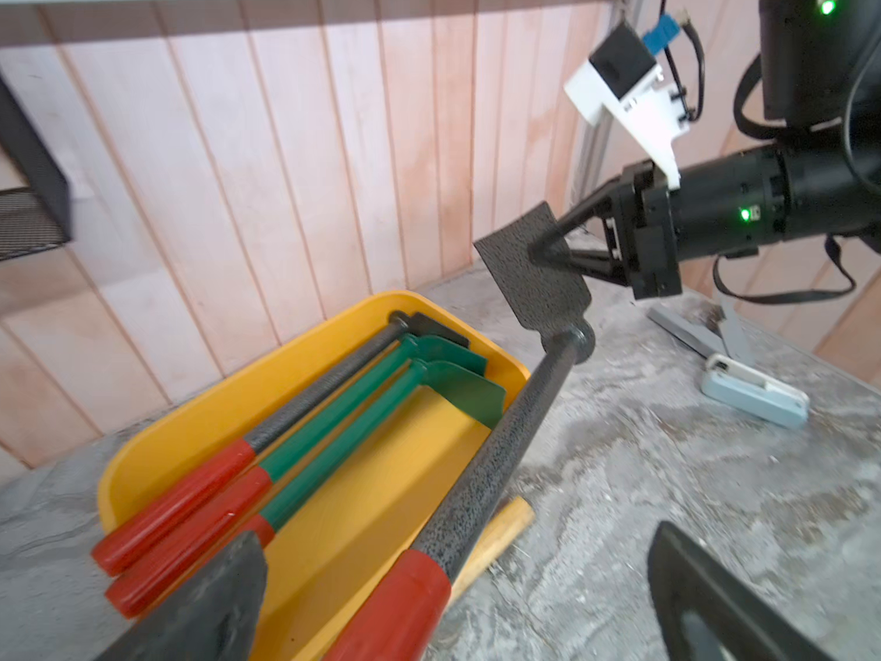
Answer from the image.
Estimate the left/right move needed to align the gripper with the yellow box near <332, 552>. (Unit: inches) Spell it out. Left by four inches.
Left or right: which way must the jaws travel to line up with the red handle near <130, 540>? Left.
How far must I push the gripper forward so the fingertips line up with the red handle near <130, 540>, in inches? Spell it out. Four inches.
What's the z-distance of the speckled grey shaft near <452, 531> from the camera, in inches? Spell it out. Six inches.
I need the approach-axis distance from the fingertips to the yellow box. (Unit: inches) Spell it out. Six inches.
